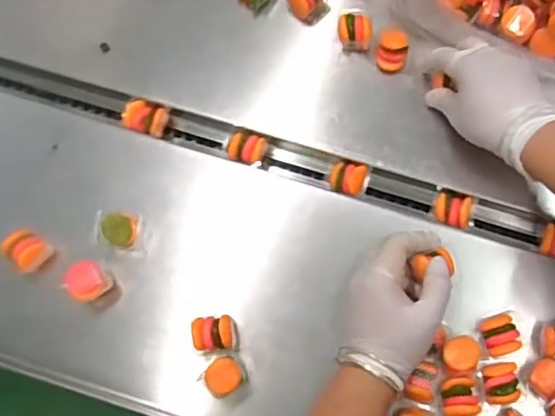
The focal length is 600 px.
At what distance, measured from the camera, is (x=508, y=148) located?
0.462 metres

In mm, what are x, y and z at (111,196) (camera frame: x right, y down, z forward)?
(-146, -10, 592)

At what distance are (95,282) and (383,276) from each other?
0.246 metres

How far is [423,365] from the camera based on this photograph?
0.487 metres

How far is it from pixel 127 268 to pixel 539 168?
368 millimetres

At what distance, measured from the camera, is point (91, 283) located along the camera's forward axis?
54.0cm

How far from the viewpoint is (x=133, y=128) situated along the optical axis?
1.975ft

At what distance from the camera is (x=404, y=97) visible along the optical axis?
578 mm

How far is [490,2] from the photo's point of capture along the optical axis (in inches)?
22.31

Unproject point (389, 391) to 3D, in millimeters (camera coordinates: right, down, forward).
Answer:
(90, 143, 457)

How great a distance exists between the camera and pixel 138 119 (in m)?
0.600

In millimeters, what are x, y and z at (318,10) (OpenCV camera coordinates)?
(46, -196, 610)

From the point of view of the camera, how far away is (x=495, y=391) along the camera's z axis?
1.532ft

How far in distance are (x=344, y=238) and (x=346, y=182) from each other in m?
0.280

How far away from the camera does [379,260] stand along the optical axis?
47.0 cm
